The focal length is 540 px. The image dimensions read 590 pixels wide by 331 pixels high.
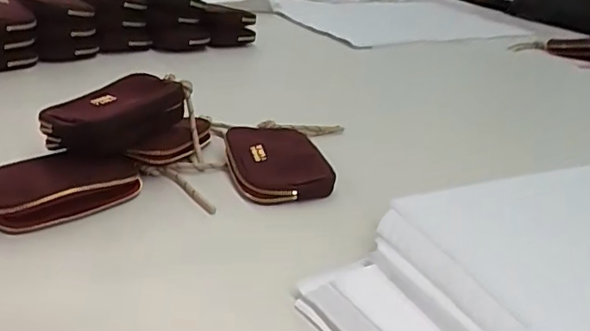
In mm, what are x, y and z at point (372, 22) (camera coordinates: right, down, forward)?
(186, -344, 1295)

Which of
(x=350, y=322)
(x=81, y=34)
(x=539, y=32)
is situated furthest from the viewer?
(x=539, y=32)

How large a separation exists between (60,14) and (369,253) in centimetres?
55.3

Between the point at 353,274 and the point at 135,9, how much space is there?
609 mm

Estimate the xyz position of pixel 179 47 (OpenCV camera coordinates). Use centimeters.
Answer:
(-18.0, -18.4, 84.2)

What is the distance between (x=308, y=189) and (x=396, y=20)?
0.971 meters

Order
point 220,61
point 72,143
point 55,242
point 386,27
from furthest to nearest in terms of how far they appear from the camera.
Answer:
point 386,27 > point 220,61 > point 72,143 > point 55,242

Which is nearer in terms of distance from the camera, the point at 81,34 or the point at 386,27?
the point at 81,34

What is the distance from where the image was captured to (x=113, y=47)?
31.21 inches

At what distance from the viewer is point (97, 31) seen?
2.516 ft

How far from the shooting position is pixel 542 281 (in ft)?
1.497

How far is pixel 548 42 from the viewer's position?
1146 mm

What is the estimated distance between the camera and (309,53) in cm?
95.8

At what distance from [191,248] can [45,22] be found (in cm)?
47.1

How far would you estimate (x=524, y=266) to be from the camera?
0.454m

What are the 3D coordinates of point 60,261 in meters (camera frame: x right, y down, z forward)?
(-0.167, 0.068, 0.382)

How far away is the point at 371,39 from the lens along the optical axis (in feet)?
4.244

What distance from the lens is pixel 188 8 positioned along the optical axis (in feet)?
2.761

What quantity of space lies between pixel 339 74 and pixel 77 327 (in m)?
0.721

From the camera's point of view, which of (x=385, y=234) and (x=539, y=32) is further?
(x=539, y=32)

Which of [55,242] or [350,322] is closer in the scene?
[350,322]

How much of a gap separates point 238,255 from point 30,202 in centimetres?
15.5

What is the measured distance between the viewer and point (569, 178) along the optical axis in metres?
0.514
